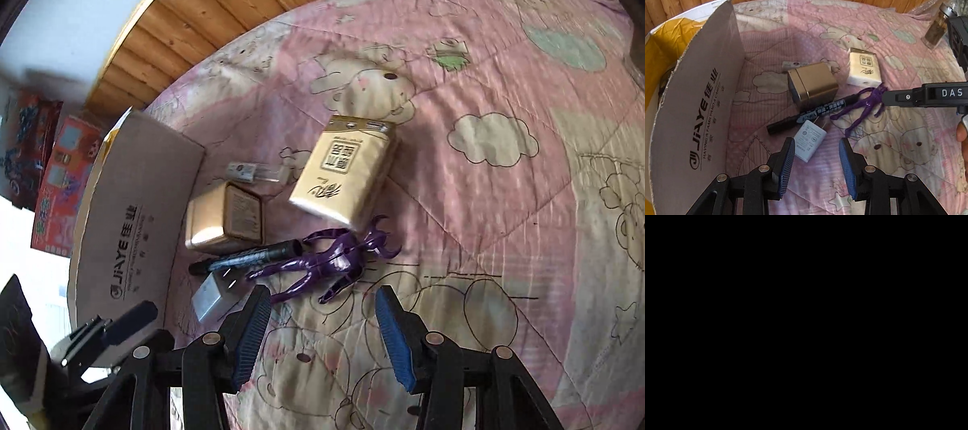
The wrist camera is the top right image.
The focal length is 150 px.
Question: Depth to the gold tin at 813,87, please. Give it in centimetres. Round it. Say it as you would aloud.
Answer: seventeen centimetres

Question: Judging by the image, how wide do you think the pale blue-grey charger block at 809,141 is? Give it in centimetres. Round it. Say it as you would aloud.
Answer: three centimetres

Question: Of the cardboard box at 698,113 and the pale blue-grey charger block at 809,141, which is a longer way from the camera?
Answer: the pale blue-grey charger block

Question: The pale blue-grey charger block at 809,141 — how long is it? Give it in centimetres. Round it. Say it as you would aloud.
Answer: four centimetres

